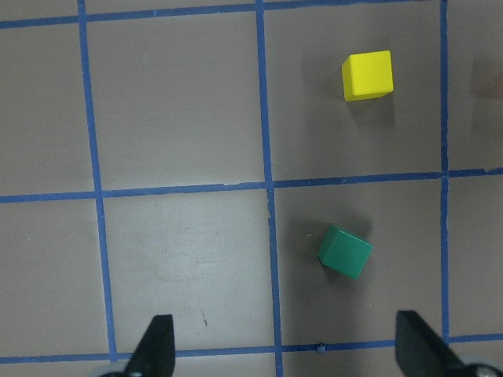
distance from fingertips to the block at <367, 74> ... 36.5 centimetres
